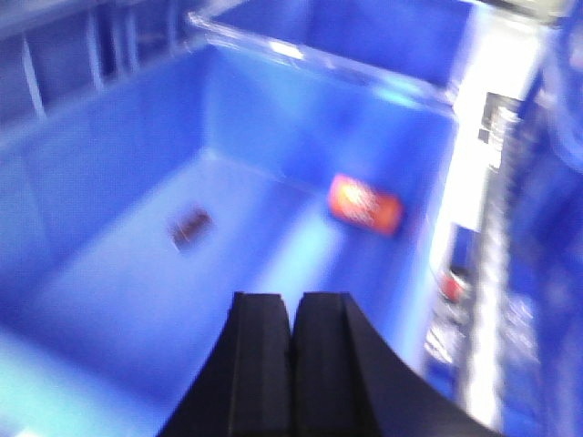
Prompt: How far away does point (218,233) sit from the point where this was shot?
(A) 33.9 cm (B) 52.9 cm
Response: B

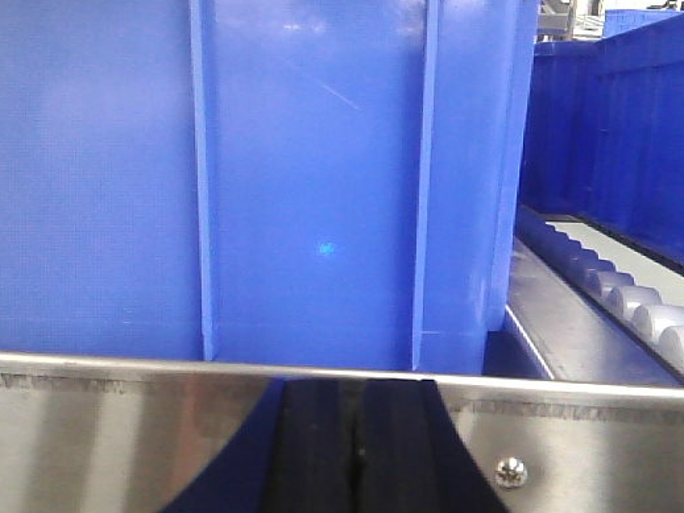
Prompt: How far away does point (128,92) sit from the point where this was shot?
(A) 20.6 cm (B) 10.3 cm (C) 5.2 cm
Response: A

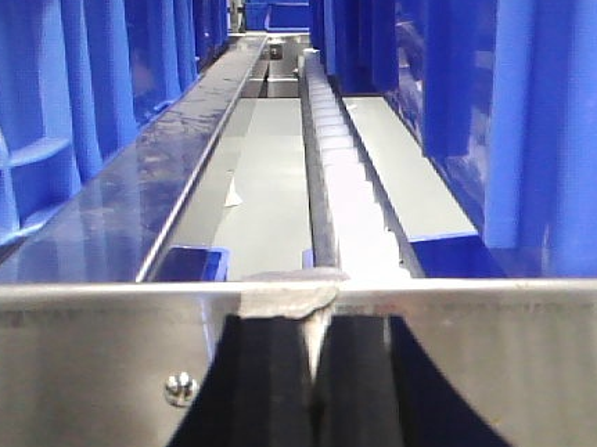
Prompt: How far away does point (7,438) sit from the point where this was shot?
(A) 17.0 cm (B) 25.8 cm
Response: A

